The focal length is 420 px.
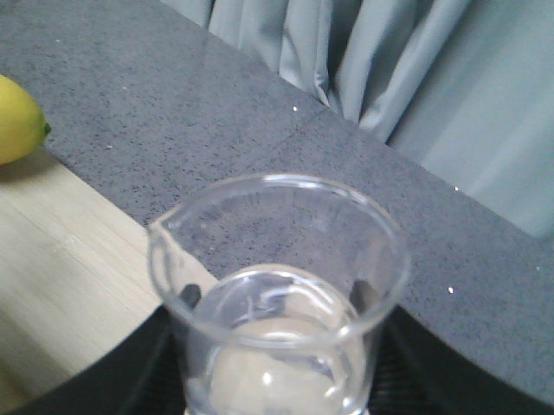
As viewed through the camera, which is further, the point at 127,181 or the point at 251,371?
the point at 127,181

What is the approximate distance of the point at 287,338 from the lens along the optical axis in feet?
0.340

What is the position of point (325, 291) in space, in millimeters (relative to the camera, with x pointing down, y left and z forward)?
(24, -12, 109)

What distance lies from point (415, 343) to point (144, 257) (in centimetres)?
22.9

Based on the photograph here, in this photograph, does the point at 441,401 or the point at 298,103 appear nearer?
the point at 441,401

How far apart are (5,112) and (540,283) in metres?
0.482

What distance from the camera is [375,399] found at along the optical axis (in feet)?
0.306

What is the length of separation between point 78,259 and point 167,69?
0.935ft

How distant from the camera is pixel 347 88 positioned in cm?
51.4

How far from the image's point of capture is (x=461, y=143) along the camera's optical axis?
1.648 feet

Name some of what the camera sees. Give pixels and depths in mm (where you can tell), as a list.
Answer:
- clear glass beaker [277, 260]
- lemon [17, 121]: 265 mm

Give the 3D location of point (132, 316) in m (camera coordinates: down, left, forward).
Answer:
(0.069, 0.086, 0.249)

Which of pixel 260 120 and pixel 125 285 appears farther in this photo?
pixel 260 120

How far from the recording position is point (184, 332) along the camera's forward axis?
0.092m

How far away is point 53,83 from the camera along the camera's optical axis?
400 millimetres

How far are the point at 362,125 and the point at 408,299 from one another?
0.809 feet

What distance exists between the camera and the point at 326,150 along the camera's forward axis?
1.555 feet

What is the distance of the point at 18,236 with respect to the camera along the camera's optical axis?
261mm
